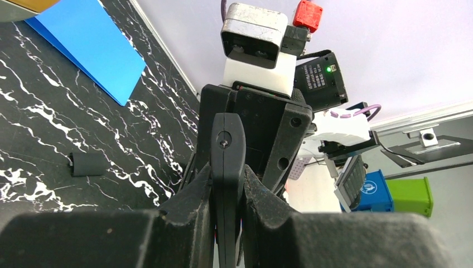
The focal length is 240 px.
Question: The cover near (88, 163) less wide than 10 cm?
Answer: yes

Question: Which one is closer to the lens, the worktop near (56, 112) or the remote near (227, 162), in this image?
Answer: the remote

Question: what is distance between the worktop near (56, 112) and the cover near (88, 163)
Answer: 9.4 cm

